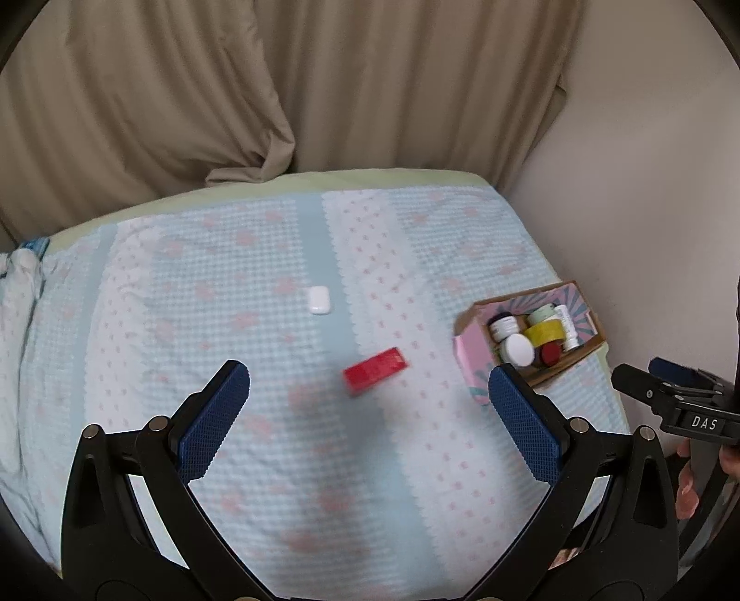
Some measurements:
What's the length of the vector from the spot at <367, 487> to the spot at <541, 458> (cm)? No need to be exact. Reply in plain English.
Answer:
40 cm or so.
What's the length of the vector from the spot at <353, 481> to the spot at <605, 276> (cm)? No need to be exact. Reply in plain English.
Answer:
87 cm or so.
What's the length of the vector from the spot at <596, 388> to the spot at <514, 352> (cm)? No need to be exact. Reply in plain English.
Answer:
30 cm or so.
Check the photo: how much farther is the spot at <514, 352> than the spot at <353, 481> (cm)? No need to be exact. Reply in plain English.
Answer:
Just about 10 cm.
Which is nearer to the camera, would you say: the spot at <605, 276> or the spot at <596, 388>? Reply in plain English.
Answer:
It's the spot at <596, 388>.
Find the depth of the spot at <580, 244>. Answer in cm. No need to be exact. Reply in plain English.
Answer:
Estimated at 74 cm.
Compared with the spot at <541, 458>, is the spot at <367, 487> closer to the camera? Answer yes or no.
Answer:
No
